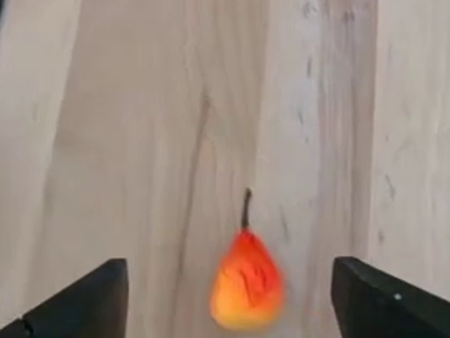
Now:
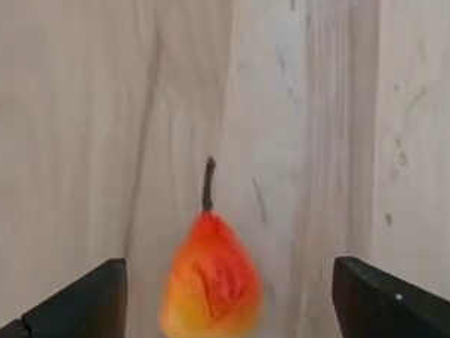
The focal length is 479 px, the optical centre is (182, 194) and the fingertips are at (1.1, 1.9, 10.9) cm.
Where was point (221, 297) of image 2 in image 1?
[257, 291]
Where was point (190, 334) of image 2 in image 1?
[233, 318]
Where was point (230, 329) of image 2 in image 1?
[262, 316]
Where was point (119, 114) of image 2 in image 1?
[175, 155]
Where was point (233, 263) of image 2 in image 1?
[265, 266]
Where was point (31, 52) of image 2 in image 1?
[105, 106]
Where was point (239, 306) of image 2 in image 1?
[269, 298]
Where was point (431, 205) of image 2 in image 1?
[413, 227]
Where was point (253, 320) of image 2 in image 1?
[279, 310]
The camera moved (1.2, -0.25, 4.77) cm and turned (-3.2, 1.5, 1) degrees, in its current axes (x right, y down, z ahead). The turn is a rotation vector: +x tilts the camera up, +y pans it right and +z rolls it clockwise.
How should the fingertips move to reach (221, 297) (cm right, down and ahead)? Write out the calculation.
Same point in image 1: (257, 291)
Lens distortion: small
With the camera's turn undone = (257, 291) rotated by (3.2, -1.5, -1) degrees = (245, 262)
Shift in y = 262 - 297 = -35 px
Pixels from centre = 262 - 194 = 68 px
Depth = (focal length * move down - pixels from centre * move ahead) / shift = (479 * (-0.25) - 68 * 4.77) / (-35) = (-119.75 - 324.36) / (-35) = -444.11 / (-35) = 12.7 cm
Right of the camera = (x - centre x) * depth / focal length = (221 - 182) * 12.7 / 479 = 1.0 cm
Down from the camera = (y - centre y) * depth / focal length = (297 - 194) * 12.7 / 479 = 2.7 cm
From the fingertips = (right, down, depth) - fingertips = (1.0, 2.7, 12.7) - (1.1, 1.9, 10.9) = (-0.1, 0.8, 1.8) cm
Between the fingers? maybe
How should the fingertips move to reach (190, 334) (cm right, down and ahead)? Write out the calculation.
Same point in image 1: (233, 318)
Lens distortion: small
With the camera's turn undone = (233, 318) rotated by (3.2, -1.5, -1) degrees = (222, 289)
Shift in y = 289 - 334 = -45 px
Pixels from centre = 289 - 194 = 95 px
Depth = (focal length * move down - pixels from centre * move ahead) / shift = (479 * (-0.25) - 95 * 4.77) / (-45) = (-119.75 - 453.15) / (-45) = -572.9 / (-45) = 12.7 cm
Right of the camera = (x - centre x) * depth / focal length = (190 - 182) * 12.7 / 479 = 0.2 cm
Down from the camera = (y - centre y) * depth / focal length = (334 - 194) * 12.7 / 479 = 3.7 cm
From the fingertips = (right, down, depth) - fingertips = (0.2, 3.7, 12.7) - (1.1, 1.9, 10.9) = (-0.9, 1.8, 1.8) cm
Between the fingers? no
